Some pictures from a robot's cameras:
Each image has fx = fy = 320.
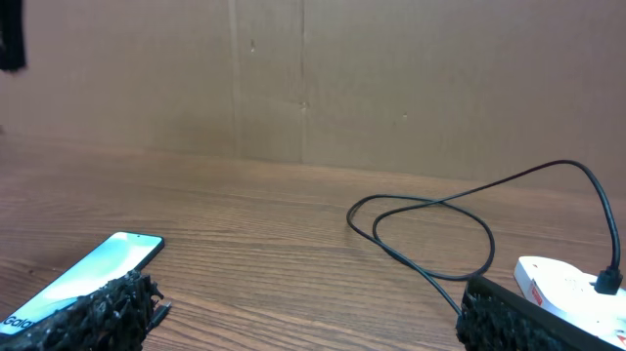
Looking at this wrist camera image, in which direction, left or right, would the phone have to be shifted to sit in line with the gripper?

right

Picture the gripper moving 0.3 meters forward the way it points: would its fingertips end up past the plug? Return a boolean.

true

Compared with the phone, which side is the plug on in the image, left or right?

right

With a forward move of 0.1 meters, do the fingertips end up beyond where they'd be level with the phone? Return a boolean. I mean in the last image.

false

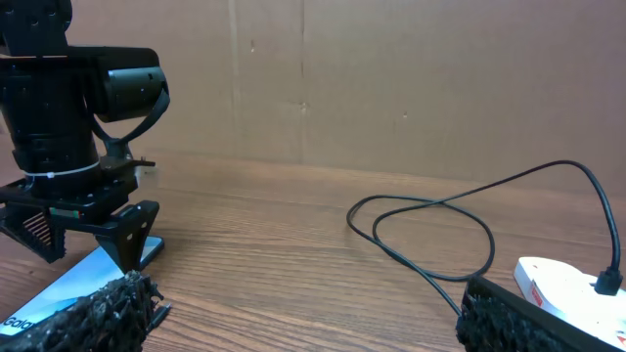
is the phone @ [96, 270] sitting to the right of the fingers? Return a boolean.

false

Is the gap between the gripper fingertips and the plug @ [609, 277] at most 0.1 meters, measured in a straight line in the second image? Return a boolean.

false

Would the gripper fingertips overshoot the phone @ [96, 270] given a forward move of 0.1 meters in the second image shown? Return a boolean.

false

